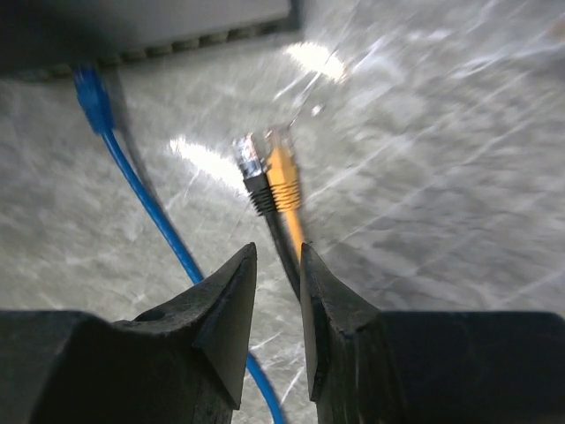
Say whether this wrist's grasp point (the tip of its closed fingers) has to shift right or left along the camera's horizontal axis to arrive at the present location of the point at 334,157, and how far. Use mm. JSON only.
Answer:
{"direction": "right", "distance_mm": 29}

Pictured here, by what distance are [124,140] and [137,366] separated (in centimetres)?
18.3

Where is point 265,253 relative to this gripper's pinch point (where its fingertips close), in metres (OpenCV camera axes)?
(-0.008, 0.007, 0.051)

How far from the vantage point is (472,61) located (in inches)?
6.28

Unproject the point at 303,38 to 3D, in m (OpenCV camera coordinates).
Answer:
(0.007, -0.085, 0.171)

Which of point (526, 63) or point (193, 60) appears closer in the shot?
point (526, 63)

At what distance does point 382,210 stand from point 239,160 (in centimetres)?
8.1

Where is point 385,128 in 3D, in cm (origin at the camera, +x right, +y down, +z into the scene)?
(4.8, -4.1, 17.3)

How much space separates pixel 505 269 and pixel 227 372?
0.155m

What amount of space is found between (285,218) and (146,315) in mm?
121

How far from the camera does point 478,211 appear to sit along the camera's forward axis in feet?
0.569

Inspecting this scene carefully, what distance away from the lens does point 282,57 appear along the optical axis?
17.5cm

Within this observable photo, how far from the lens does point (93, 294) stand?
0.230m

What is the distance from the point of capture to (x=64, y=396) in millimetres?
32

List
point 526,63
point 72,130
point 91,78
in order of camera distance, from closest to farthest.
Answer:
point 526,63
point 91,78
point 72,130

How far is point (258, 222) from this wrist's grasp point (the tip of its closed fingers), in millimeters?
50

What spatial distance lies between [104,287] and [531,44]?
0.271 meters

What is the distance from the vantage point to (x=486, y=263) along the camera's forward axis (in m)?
0.178

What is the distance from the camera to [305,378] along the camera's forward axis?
0.213m

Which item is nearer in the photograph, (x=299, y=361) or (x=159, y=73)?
(x=159, y=73)

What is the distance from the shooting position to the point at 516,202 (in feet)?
0.555

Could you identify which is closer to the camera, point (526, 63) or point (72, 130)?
point (526, 63)

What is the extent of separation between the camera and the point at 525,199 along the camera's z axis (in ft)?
0.551

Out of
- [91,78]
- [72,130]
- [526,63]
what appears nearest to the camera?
[526,63]

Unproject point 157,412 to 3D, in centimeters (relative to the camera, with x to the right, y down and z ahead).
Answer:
(-2.1, 3.1, 5.4)

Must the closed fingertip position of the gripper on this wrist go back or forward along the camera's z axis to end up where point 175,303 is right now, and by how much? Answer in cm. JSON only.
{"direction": "back", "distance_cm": 6.4}

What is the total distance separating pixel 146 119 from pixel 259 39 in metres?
0.078
